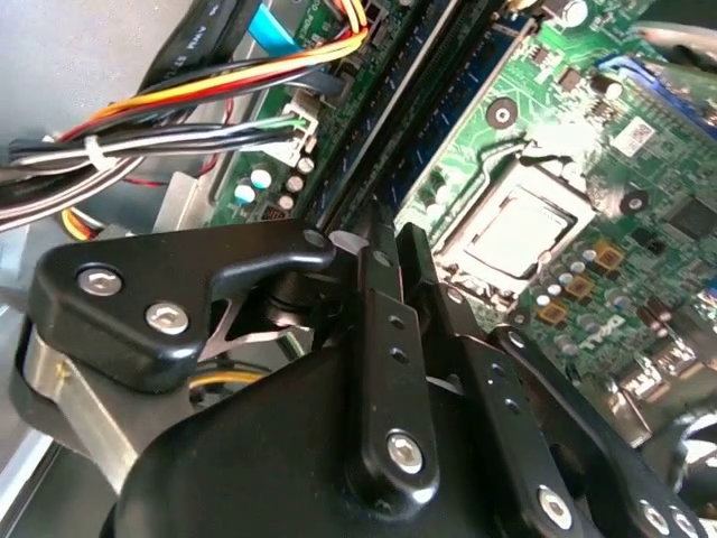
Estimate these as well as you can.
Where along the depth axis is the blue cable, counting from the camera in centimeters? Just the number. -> 11.7
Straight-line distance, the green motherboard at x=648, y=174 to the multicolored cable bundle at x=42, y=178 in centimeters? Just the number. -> 21.7
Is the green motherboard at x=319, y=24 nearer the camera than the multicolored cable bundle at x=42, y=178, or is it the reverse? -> multicolored cable bundle
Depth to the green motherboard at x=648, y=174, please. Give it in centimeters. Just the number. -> 18.3
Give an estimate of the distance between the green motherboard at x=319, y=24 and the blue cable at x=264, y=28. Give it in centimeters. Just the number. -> 3.9
